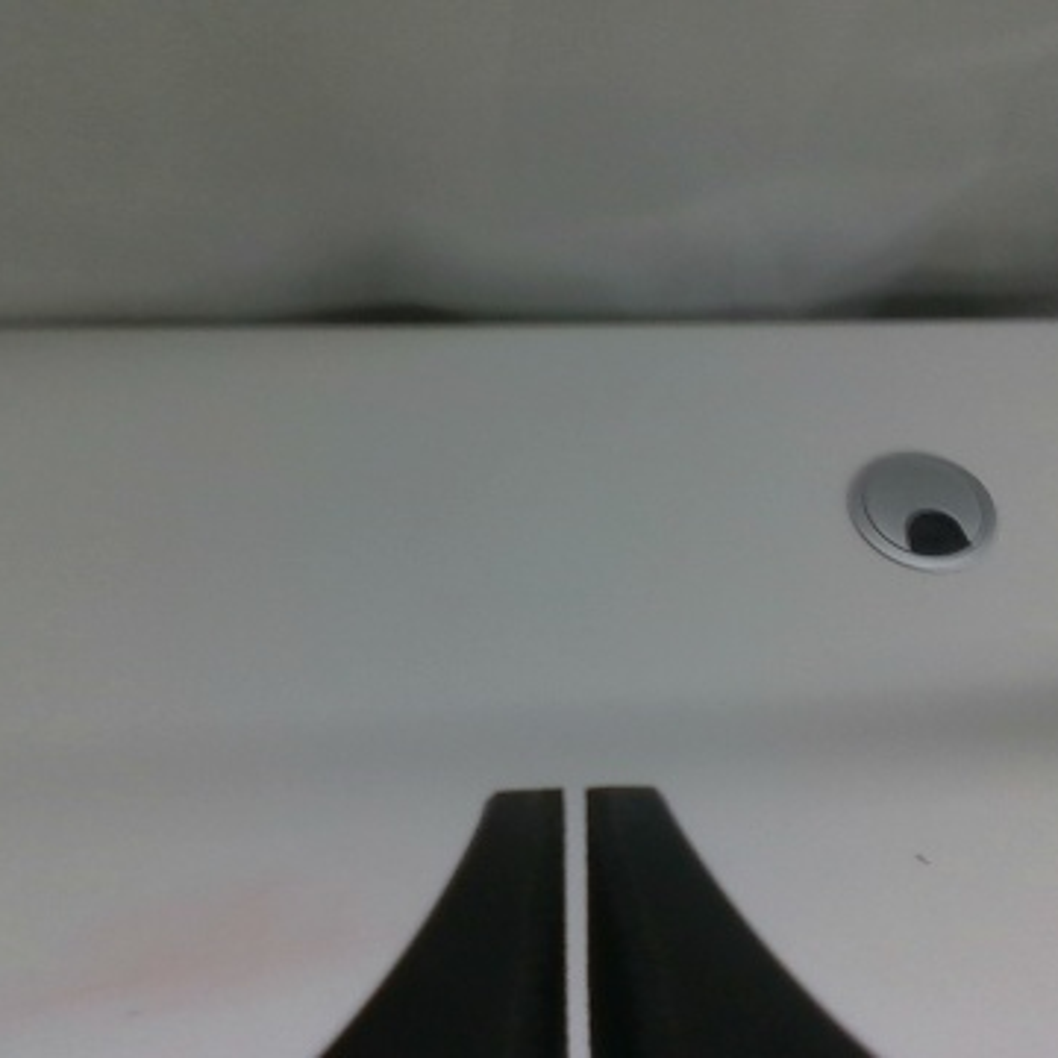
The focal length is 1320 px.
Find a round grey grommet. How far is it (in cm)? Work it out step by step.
Position in the image: (921, 498)
Edges: (857, 479), (986, 543)
Size in the image = sqrt((986 - 857)**2 + (543 - 479)**2) = 144 px
Physical size ~ 5.5 cm
Depth = focal length * physical size / size in the image = 1320 * 5.5 / 144 = 50.4 cm
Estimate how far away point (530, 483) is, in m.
0.527
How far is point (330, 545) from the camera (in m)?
0.507
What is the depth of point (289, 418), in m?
0.542
